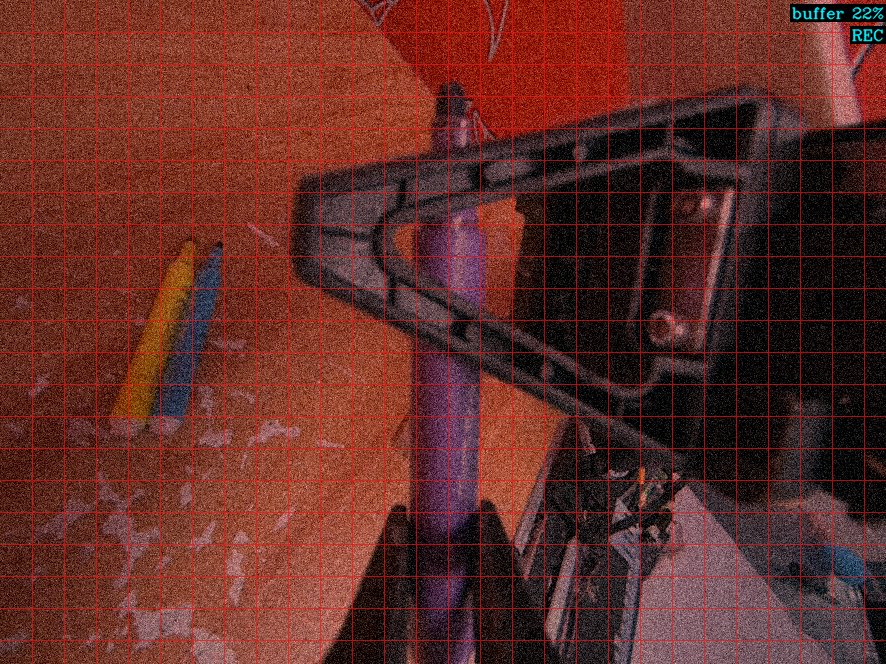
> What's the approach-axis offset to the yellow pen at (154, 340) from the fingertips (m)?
That'd be 0.129 m.
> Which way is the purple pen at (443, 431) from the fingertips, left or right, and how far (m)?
Just about 0.003 m right.
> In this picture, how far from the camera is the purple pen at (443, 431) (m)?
Roughly 0.080 m.
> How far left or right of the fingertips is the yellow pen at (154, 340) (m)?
My estimate is 0.155 m left.
